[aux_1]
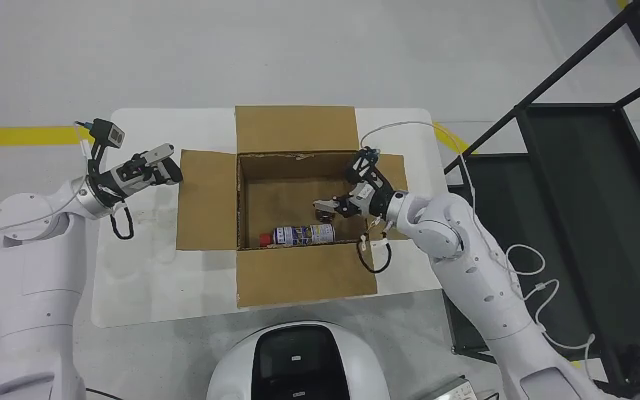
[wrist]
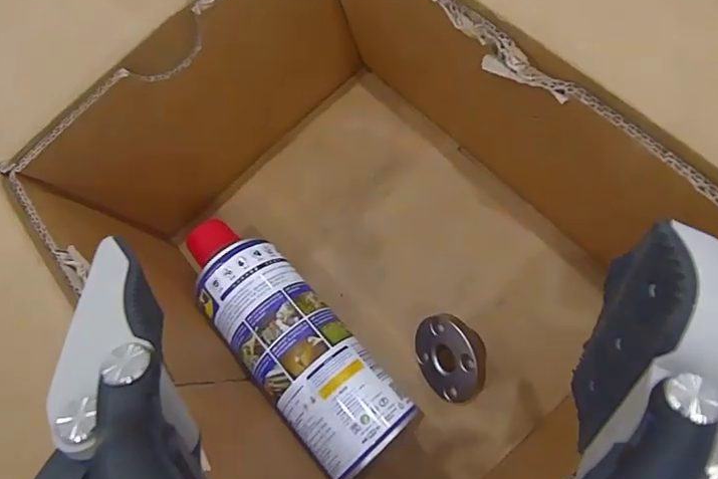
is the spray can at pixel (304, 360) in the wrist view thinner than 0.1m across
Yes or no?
Yes
